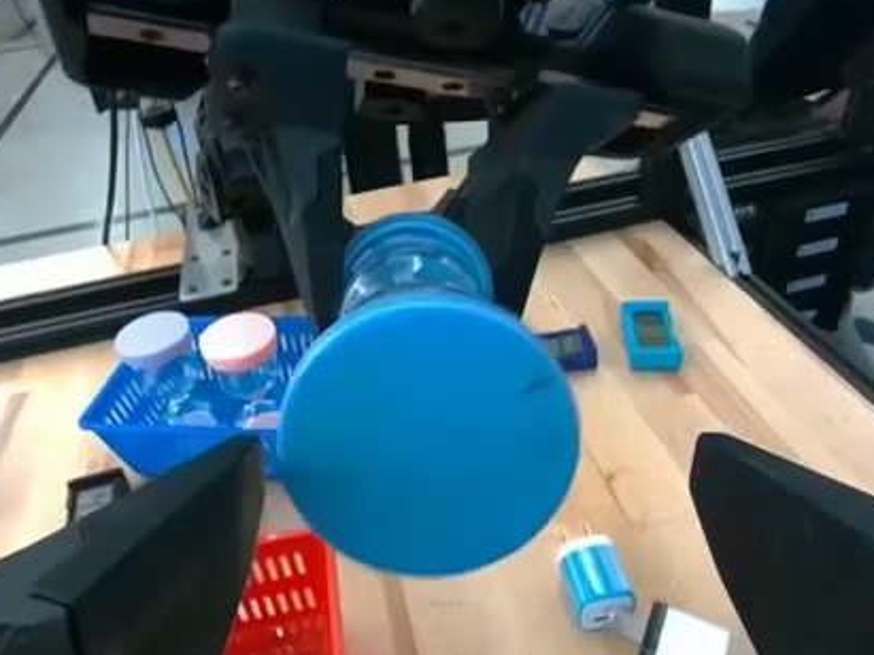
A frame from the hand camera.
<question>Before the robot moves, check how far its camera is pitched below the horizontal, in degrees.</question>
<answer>37 degrees</answer>
